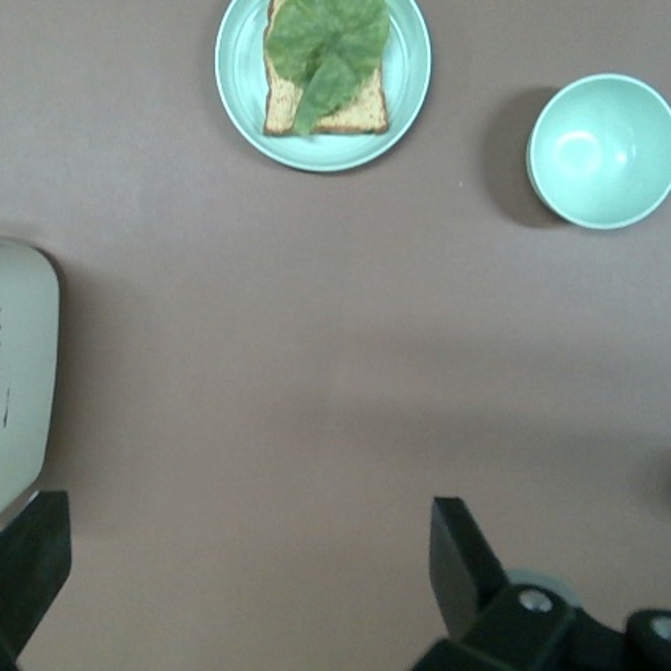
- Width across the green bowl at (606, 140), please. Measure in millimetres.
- 134 mm
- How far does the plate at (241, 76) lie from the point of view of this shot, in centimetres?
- 57.8 cm
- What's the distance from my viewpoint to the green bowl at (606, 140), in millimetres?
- 581 mm
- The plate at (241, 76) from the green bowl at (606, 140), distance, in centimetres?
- 35.3 cm
